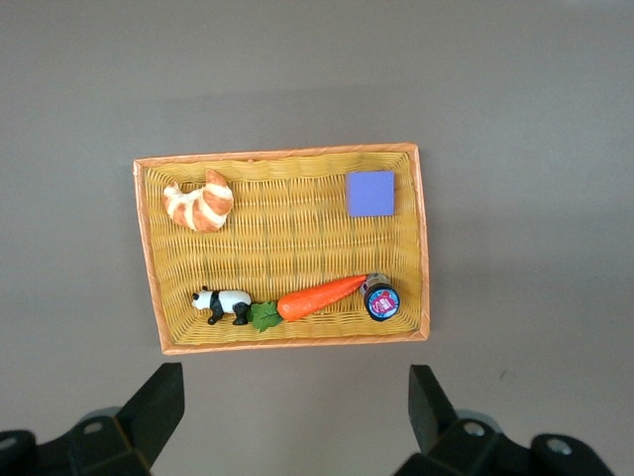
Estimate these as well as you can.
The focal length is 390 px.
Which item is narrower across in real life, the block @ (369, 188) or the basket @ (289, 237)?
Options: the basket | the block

the block

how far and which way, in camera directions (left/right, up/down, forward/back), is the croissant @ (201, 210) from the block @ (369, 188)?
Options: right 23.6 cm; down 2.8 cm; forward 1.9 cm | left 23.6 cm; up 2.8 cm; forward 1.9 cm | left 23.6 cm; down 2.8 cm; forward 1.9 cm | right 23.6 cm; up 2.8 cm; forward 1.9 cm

left 23.6 cm; down 2.8 cm; forward 1.9 cm

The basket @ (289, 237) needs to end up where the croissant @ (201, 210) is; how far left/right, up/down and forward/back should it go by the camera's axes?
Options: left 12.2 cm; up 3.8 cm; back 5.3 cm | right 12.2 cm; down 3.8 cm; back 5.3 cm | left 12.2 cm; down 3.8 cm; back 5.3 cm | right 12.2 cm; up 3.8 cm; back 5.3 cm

left 12.2 cm; up 3.8 cm; back 5.3 cm

